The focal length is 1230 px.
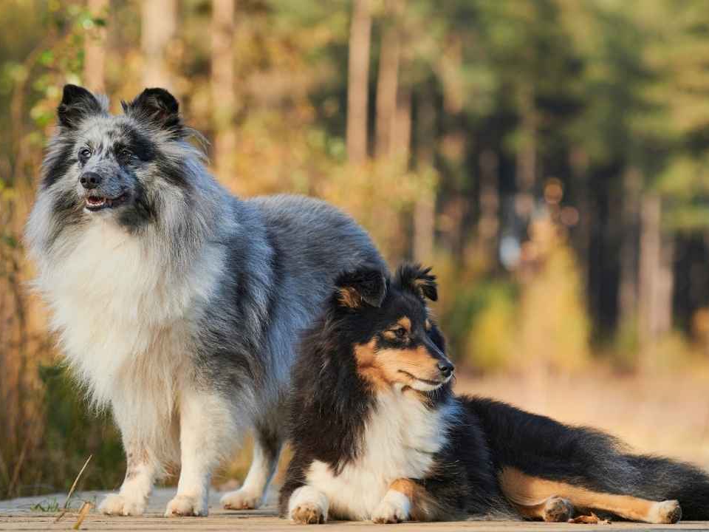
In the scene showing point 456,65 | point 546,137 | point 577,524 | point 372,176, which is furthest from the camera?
point 546,137

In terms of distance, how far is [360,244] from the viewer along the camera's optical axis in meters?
7.11

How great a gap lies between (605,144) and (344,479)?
43.7m

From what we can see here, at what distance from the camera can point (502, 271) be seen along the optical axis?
50.2 meters

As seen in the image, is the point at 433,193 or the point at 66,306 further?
the point at 433,193

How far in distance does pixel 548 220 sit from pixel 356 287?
27.2 meters

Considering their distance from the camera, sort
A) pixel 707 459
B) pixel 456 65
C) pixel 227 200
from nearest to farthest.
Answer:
1. pixel 227 200
2. pixel 707 459
3. pixel 456 65

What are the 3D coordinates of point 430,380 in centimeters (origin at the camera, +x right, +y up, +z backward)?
(33, -49, -534)

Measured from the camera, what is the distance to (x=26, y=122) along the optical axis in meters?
9.80

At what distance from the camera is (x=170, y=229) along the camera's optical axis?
18.9 feet

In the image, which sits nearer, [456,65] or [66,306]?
[66,306]

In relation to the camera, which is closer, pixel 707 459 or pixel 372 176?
pixel 707 459

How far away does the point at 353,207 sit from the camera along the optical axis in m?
18.4

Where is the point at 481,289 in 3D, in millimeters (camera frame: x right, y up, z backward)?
(3827, -703, -37244)

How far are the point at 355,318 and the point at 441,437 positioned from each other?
2.17 ft

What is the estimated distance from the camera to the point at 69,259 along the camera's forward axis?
19.1 ft

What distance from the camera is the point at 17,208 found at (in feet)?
26.8

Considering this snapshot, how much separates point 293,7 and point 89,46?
2236 cm

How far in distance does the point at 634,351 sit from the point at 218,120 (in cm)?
3063

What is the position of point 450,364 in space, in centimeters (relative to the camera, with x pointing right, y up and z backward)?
(41, -42, -527)

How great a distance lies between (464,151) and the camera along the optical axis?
49847 mm

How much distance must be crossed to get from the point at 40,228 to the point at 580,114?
1835 inches

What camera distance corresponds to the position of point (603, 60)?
46.8 metres
